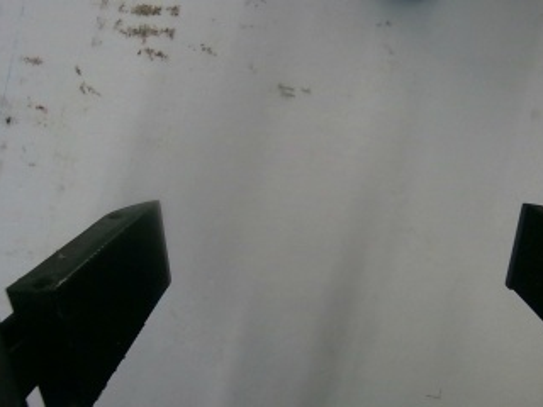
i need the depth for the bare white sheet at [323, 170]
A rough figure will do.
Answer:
Depth: 18 centimeters.
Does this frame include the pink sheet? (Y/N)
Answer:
N.
